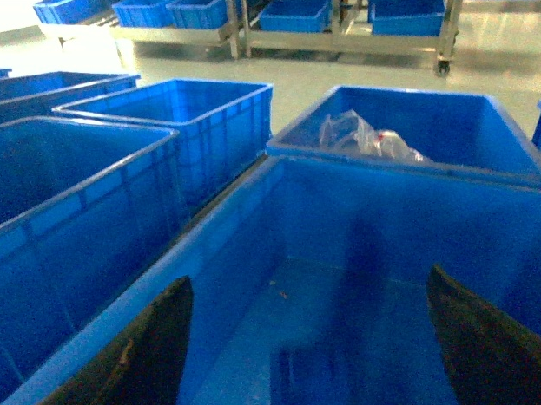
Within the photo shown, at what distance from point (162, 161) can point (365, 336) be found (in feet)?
1.174

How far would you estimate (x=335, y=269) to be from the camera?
479 mm

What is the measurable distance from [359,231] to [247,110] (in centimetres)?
44.2

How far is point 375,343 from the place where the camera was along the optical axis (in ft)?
1.229

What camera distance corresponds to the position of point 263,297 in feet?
1.445

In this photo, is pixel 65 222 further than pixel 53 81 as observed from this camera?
No

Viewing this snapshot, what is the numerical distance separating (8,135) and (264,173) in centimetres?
47.0

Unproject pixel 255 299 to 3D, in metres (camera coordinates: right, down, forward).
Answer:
(-0.018, 0.121, 0.435)

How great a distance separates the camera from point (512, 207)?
366 mm

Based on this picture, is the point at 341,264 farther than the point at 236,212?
Yes

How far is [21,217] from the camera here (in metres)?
0.318

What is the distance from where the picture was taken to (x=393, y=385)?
333 millimetres

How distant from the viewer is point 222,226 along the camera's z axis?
0.322m

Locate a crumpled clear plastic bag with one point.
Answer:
[366, 137]

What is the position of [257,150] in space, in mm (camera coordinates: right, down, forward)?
(-32, -129, 871)

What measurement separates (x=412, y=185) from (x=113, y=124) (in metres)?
0.475

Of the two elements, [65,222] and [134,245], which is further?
[134,245]

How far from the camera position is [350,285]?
0.453m
